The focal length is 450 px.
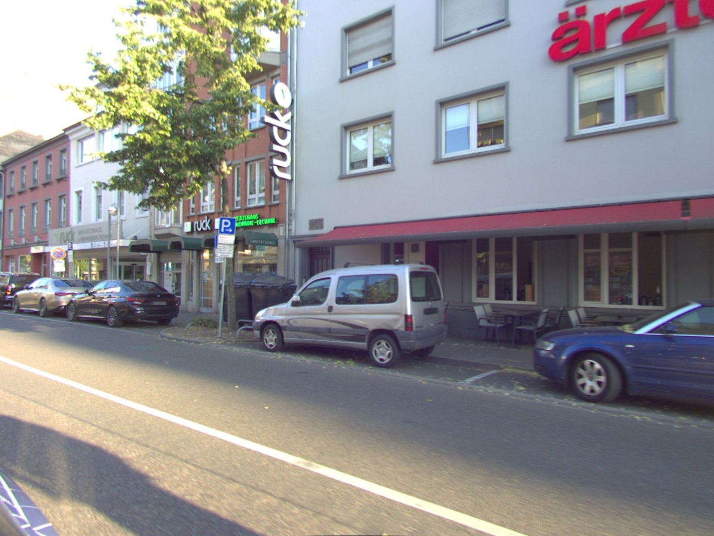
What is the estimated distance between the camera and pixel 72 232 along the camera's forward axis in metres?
23.2

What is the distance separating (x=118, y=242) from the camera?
63.2ft

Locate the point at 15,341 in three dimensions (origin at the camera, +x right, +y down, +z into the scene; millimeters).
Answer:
(-7650, 1609, 10030)

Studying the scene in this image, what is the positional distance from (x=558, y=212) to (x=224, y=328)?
9.85 meters

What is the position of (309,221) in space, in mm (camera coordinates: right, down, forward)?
(-1591, -1506, 14917)

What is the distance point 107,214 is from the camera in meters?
23.7

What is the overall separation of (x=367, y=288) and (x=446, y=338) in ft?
5.98

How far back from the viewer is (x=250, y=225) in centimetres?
1631

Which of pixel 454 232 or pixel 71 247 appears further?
pixel 71 247

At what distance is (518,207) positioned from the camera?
35.4 feet

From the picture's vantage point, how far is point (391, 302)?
7.78m

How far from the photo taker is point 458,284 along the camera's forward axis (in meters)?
11.6

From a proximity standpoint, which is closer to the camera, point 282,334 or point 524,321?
point 282,334

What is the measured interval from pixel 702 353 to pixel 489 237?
4662mm

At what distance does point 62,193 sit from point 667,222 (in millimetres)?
30661

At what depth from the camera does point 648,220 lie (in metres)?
7.56

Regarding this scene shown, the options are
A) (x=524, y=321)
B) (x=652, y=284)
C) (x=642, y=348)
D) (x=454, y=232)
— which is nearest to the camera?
(x=642, y=348)

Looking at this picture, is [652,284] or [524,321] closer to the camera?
[524,321]

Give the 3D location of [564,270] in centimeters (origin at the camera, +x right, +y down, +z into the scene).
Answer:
(473, 5, 1010)

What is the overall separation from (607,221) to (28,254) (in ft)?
115

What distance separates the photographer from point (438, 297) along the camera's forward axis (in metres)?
8.21

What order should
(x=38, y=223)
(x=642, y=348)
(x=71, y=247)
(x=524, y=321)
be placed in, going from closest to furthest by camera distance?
(x=642, y=348) < (x=524, y=321) < (x=71, y=247) < (x=38, y=223)

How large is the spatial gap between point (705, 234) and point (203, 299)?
16.5 meters
